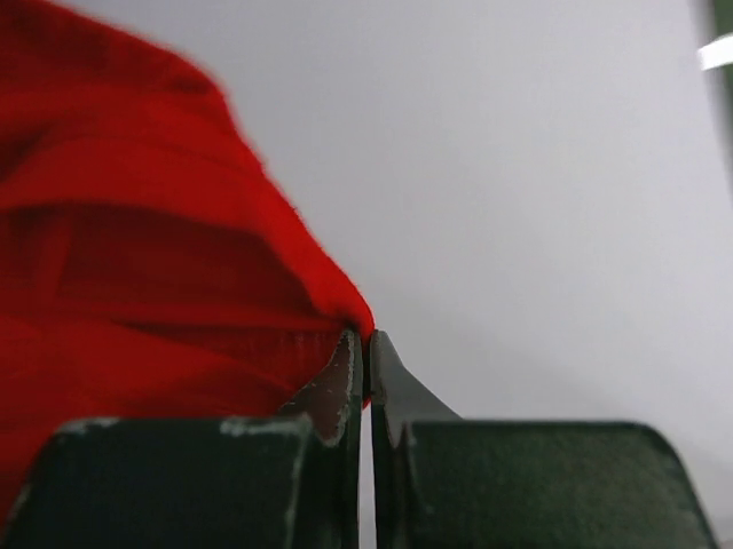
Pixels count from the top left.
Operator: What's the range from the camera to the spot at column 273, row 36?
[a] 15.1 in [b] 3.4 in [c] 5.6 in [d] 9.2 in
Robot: [a] 15.1 in
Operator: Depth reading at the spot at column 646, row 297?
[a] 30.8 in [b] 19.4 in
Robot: [b] 19.4 in
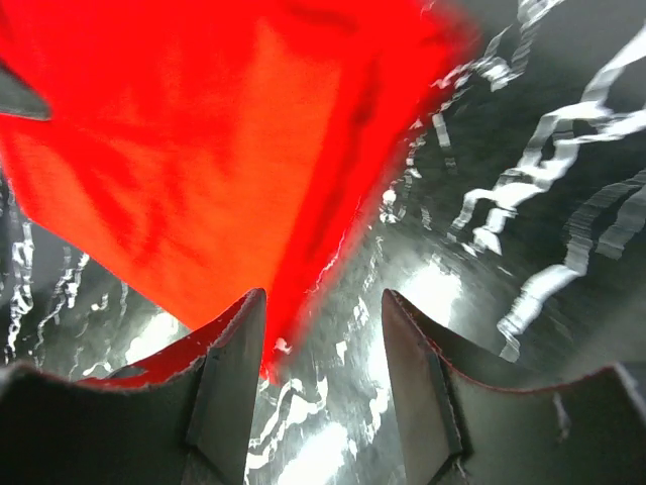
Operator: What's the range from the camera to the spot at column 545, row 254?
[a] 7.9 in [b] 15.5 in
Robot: [a] 7.9 in
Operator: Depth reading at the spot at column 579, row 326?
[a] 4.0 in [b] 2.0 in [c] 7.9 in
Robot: [c] 7.9 in
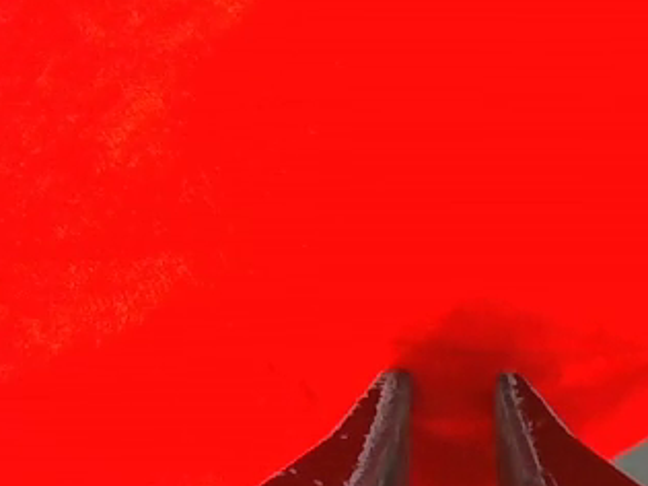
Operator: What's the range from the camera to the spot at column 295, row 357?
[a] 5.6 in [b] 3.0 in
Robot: [a] 5.6 in
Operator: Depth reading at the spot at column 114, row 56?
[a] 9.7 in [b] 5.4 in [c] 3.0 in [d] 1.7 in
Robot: [b] 5.4 in
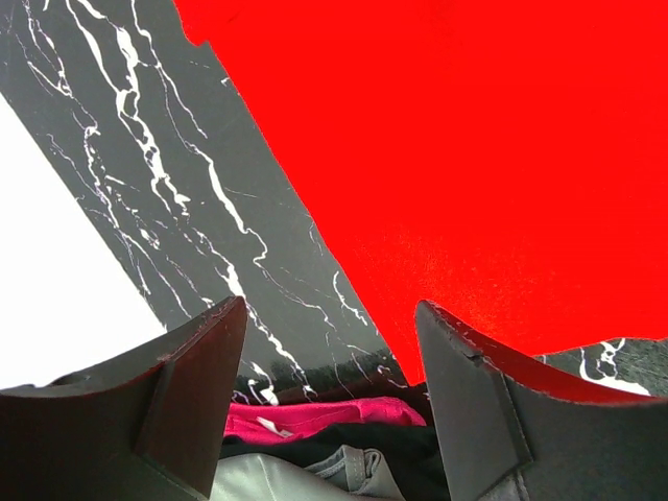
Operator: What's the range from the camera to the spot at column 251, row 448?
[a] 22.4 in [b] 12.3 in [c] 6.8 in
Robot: [b] 12.3 in
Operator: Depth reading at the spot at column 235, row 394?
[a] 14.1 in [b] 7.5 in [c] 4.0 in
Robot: [a] 14.1 in
